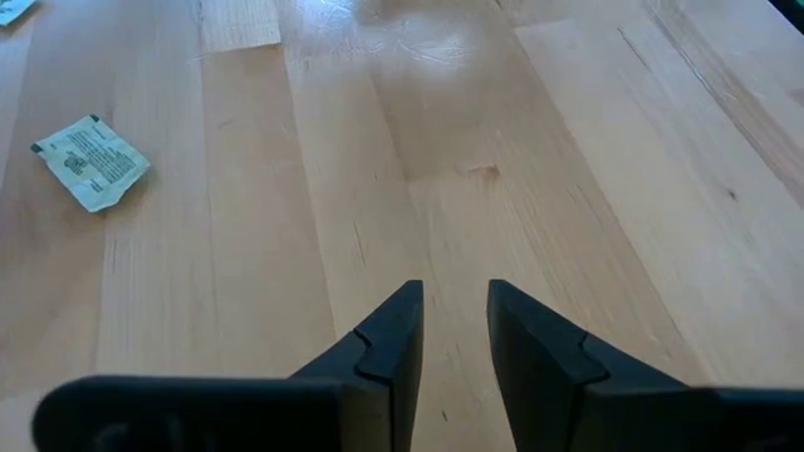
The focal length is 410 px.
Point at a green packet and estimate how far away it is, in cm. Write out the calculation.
Pixel: (96, 163)
Edge pixels: (64, 184), (115, 133)
Span in pixels = sqrt((115 - 64)^2 + (184 - 133)^2) = 72 px
Real span ≈ 3.4 cm
Depth = focal length * real span / span in pixels = 410 * 3.4 / 72 = 19.4 cm
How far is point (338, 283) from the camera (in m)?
0.179
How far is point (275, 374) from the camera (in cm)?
16.1
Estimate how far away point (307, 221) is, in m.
0.191
